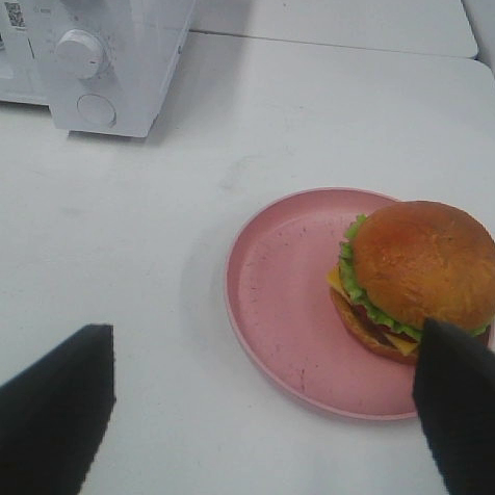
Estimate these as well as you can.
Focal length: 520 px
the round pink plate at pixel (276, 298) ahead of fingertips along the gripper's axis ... 0.264 m.
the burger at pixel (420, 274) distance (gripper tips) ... 0.229 m.
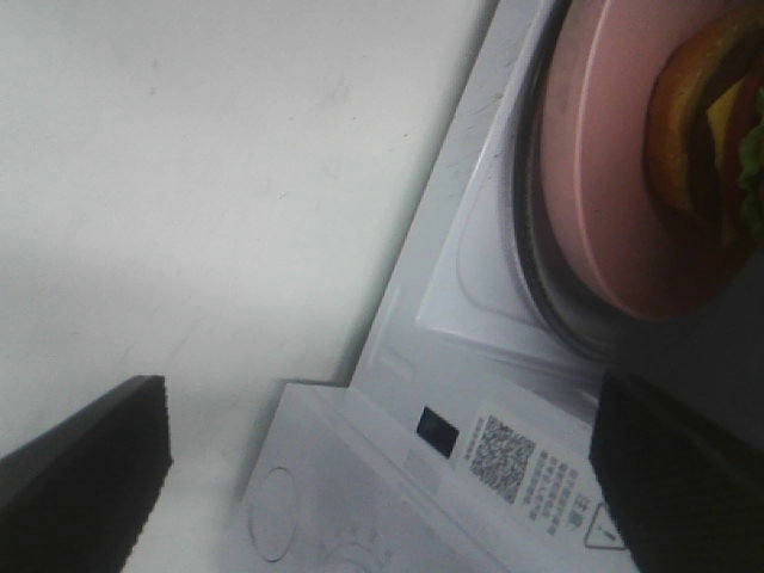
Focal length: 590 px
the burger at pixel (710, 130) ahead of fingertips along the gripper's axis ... 0.190 m.
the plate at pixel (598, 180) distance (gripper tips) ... 0.224 m.
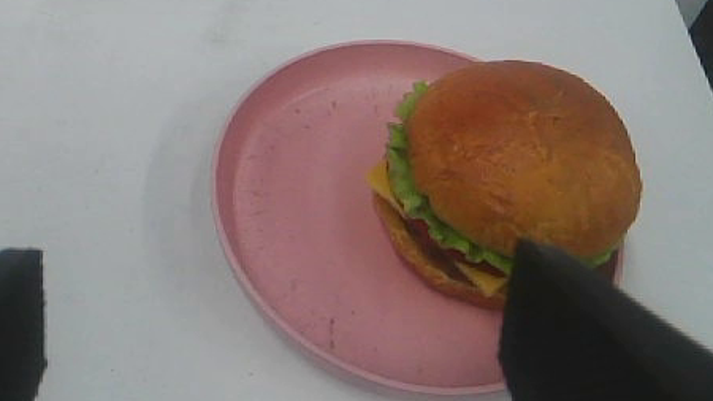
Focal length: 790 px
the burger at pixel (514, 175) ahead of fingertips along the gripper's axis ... 0.191 m.
